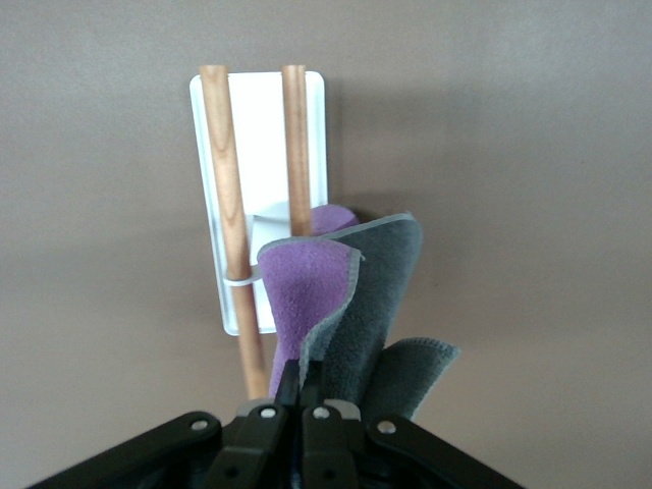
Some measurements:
The surface at [466, 63] appears at a camera distance of 333 mm.
Measured point to point, the surface at [466, 63] and the surface at [451, 284] are 210 mm apart.
The distance between the camera and the surface at [558, 183] comes out to 382 mm.
From the lens, the surface at [319, 74] is about 318 mm away.
